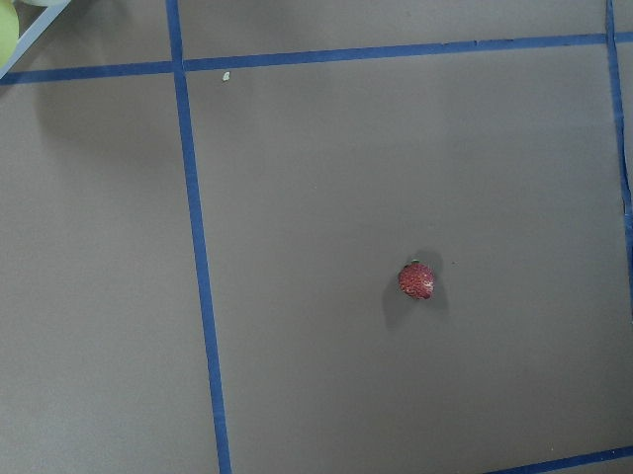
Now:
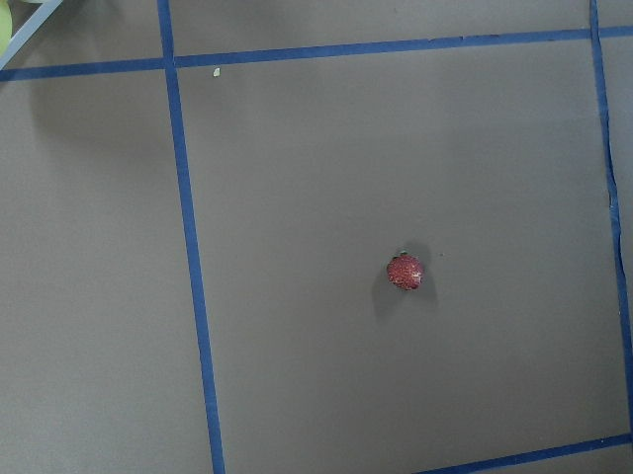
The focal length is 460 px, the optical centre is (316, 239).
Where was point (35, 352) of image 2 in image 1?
[40, 360]
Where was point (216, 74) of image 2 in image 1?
[225, 78]
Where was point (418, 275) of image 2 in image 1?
[431, 284]
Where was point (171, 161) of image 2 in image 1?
[179, 166]
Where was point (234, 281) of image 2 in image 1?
[243, 289]
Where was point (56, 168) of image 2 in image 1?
[63, 173]
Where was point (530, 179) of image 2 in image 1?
[544, 186]
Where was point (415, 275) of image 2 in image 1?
[428, 284]
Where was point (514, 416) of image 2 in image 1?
[525, 426]
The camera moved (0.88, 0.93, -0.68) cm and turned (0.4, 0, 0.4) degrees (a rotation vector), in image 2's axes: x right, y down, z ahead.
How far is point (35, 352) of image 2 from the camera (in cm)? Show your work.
Match in image 1: (40, 360)
Lens distortion: small
Without the rotation = (40, 360) rotated by (-0.4, 0, -0.4) degrees = (40, 365)
Shift in y = 365 − 352 = 13 px
Pixels from centre = 365 − 239 = 126 px
Depth = (focal length × move down − pixels from centre × move ahead) / shift = (460 × 0.93 − 126 × (-0.68)) / 13 = (427.8 − (-85.68)) / 13 = 513.48 / 13 = 39.5 cm
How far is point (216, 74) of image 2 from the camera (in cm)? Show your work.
Match in image 1: (225, 78)
Lens distortion: small
Without the rotation = (225, 78) rotated by (-0.4, 0, -0.4) degrees = (224, 82)
Shift in x = 224 − 216 = 8 px, too small to triangulate
Depth ≈ 40.1 cm
